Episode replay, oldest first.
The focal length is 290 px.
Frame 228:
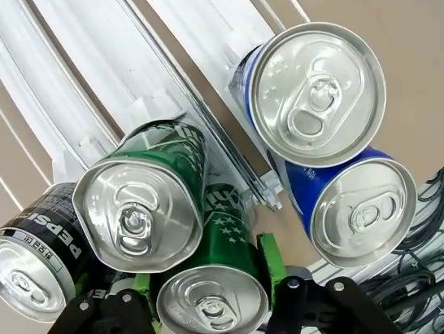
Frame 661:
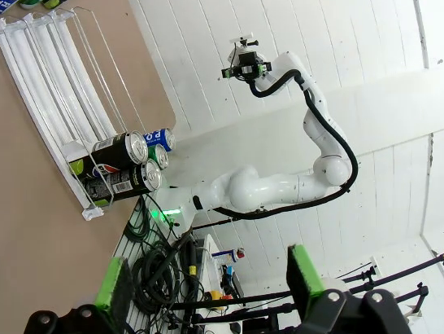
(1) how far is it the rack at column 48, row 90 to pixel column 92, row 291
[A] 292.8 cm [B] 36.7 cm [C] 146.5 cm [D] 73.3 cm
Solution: B
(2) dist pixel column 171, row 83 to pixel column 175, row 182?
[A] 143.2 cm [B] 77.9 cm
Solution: B
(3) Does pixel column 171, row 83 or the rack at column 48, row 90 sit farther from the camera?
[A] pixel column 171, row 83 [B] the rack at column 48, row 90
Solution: A
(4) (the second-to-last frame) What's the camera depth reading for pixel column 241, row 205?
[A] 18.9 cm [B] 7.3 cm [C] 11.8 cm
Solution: A
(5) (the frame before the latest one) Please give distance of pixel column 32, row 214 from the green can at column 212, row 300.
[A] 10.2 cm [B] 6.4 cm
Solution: A
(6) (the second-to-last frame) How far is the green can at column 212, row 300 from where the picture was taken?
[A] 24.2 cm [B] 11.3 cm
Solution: B
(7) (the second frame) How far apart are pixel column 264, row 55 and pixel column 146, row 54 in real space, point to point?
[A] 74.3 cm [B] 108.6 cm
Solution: B
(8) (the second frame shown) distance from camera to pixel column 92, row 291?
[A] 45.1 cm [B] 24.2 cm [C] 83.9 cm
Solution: A
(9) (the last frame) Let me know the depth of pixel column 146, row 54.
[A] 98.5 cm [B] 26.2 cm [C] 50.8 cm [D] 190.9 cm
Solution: A
